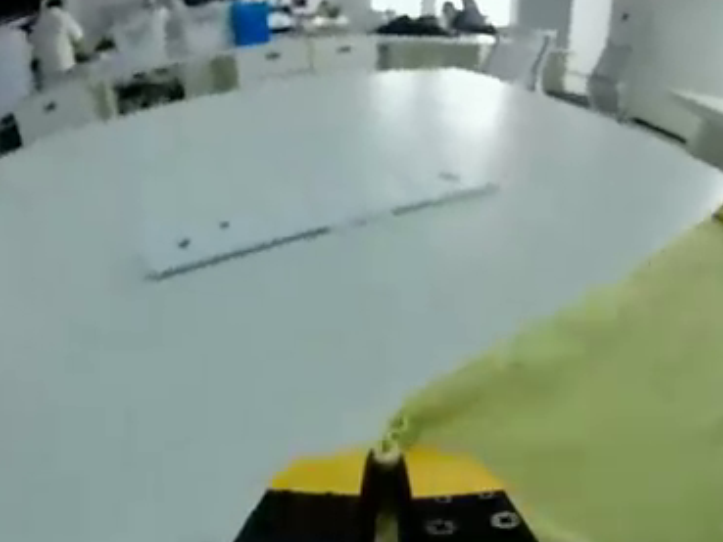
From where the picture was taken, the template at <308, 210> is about 0.31 metres away.
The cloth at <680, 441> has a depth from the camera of 0.13 metres.
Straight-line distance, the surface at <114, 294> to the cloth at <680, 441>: 0.32 metres.
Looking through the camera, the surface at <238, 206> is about 0.32 metres away.
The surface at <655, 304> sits 0.20 metres from the camera.
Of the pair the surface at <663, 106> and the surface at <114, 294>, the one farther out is the surface at <663, 106>.
